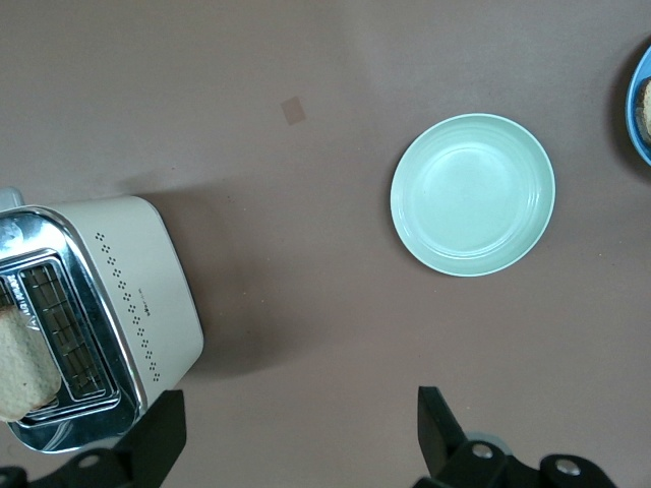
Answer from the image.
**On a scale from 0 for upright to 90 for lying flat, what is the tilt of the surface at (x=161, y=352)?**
around 1 degree

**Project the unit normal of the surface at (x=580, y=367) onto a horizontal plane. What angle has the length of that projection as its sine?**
around 0 degrees

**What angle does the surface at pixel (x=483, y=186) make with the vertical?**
around 89 degrees

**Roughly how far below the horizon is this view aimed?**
around 79 degrees

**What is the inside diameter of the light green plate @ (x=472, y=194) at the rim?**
around 19 cm

